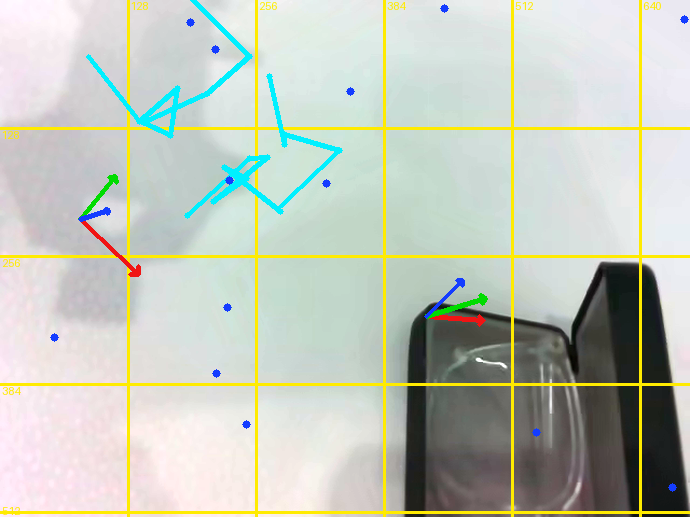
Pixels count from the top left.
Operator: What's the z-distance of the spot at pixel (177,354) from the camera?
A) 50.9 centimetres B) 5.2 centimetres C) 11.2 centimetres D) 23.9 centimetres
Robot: D) 23.9 centimetres
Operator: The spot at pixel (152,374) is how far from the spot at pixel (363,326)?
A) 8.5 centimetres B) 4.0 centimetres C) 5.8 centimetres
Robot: A) 8.5 centimetres
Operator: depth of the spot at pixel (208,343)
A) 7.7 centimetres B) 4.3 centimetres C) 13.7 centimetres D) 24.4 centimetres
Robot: D) 24.4 centimetres
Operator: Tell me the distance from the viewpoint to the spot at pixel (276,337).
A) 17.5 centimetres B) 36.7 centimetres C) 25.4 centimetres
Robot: C) 25.4 centimetres
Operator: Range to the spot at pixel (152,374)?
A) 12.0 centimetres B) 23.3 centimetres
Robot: B) 23.3 centimetres
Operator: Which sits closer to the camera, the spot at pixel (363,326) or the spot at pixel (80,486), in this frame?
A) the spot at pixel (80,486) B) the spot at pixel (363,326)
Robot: A) the spot at pixel (80,486)
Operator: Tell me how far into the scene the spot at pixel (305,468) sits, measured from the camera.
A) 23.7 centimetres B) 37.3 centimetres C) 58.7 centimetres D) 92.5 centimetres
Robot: A) 23.7 centimetres
